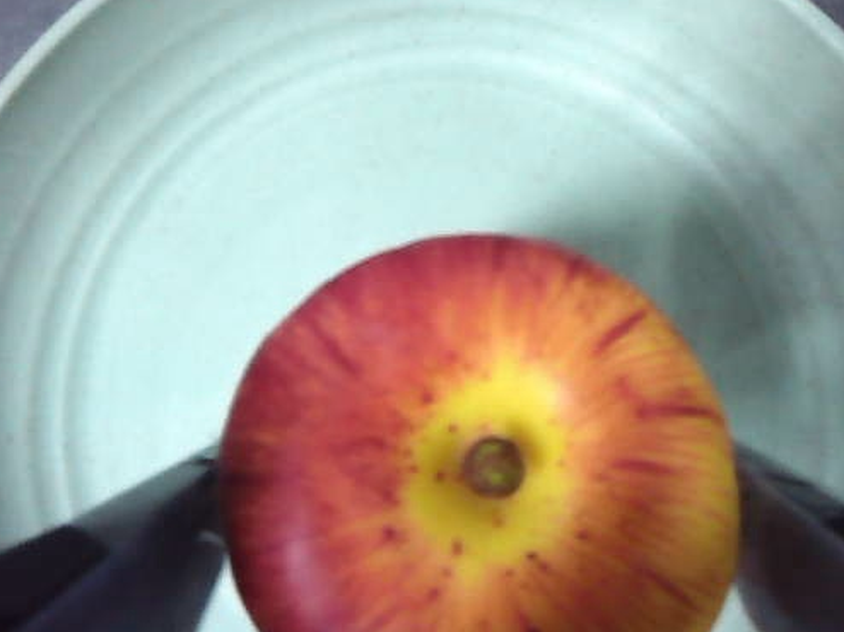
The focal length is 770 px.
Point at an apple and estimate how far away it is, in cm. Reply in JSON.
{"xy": [477, 458], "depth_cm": 8.9}
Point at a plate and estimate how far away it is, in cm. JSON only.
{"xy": [315, 86], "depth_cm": 15.4}
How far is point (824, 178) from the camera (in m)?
0.143
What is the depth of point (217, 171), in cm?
15.5
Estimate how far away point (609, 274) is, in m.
0.097
